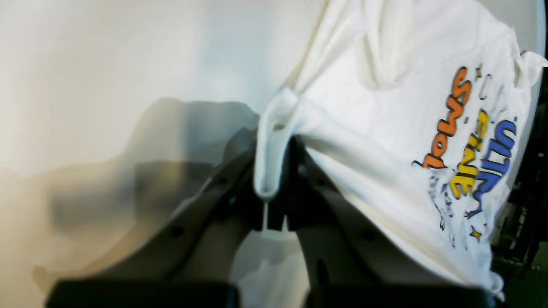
### Which of the surface at x=96, y=68 or the surface at x=352, y=18 is the shorter distance from the camera?
The surface at x=96, y=68

### which is deeper the surface at x=380, y=71 or the surface at x=286, y=23
The surface at x=380, y=71

### Where along the depth axis is the surface at x=54, y=31, counting from the camera (cm)?
About 8.6 cm

